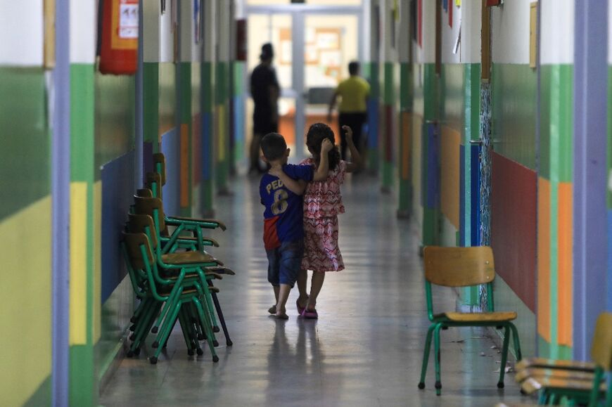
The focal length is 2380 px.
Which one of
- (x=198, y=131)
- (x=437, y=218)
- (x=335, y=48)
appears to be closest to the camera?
(x=437, y=218)

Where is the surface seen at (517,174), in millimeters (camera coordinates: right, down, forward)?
(1089, -149, 12242)

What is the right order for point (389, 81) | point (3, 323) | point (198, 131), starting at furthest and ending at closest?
point (389, 81), point (198, 131), point (3, 323)

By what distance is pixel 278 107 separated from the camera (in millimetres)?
34375

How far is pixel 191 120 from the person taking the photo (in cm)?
2167

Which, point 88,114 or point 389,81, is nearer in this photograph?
point 88,114

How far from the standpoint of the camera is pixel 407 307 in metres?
15.7

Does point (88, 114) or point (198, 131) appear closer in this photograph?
point (88, 114)

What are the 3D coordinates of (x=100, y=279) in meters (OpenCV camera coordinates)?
(-0.94, 0.35, 10.85)

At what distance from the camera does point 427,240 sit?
19734 mm

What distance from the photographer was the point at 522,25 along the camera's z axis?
12.0 meters

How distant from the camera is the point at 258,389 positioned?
11.4 m

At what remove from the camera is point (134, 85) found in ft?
46.2

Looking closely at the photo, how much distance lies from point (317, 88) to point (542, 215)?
2920 cm

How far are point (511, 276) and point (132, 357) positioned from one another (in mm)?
2080

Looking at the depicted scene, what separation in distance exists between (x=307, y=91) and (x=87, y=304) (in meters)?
29.4

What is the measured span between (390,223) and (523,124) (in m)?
13.0

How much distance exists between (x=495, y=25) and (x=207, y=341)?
2693mm

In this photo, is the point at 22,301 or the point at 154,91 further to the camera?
the point at 154,91

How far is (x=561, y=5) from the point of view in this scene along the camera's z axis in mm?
9789

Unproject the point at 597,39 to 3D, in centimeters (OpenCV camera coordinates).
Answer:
(117, -66, 954)

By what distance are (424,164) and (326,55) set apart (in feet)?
65.9

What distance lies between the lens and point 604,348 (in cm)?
771
